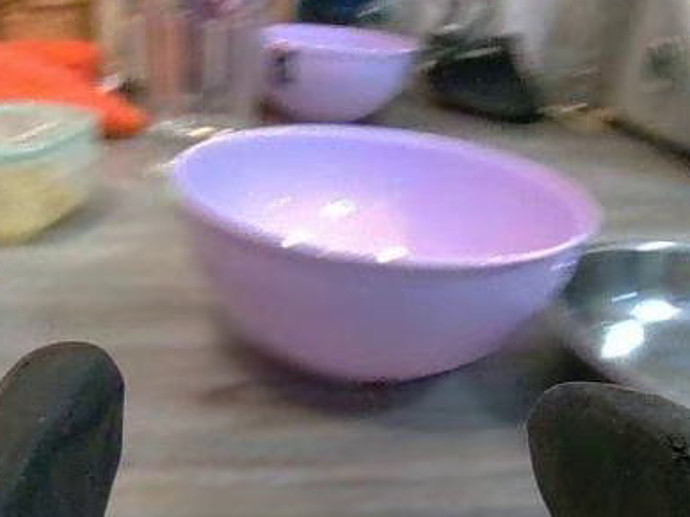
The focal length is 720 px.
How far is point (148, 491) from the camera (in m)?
0.200
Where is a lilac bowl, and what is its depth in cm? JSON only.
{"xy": [404, 281], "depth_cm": 19.4}
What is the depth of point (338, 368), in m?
0.233
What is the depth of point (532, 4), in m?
0.659
